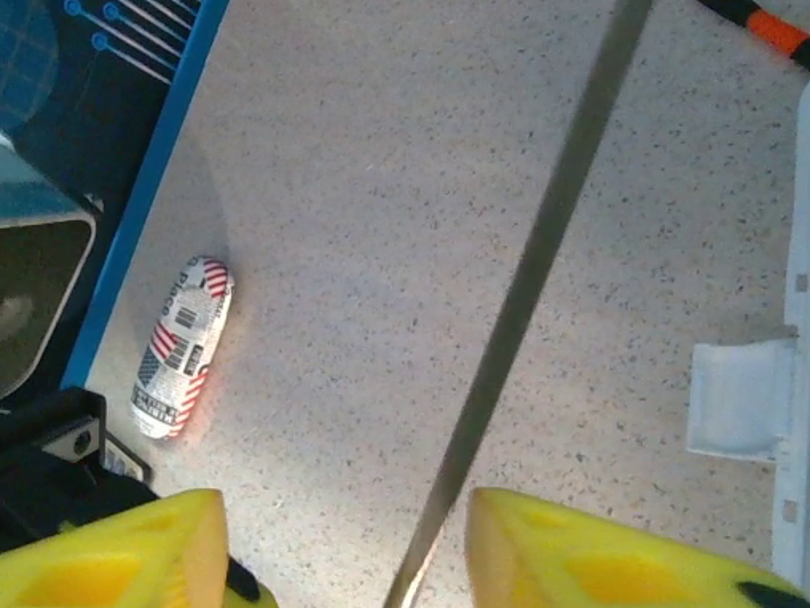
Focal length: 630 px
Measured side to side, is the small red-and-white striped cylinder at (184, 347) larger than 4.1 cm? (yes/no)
yes
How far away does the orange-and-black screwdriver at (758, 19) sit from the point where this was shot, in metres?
Depth: 0.317 m.
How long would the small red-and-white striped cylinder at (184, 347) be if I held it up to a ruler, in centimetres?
Estimated 16.2 cm.
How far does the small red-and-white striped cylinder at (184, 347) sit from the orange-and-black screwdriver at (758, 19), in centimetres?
Estimated: 44.9 cm.
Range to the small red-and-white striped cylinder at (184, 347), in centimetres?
Estimated at 53.2 cm.
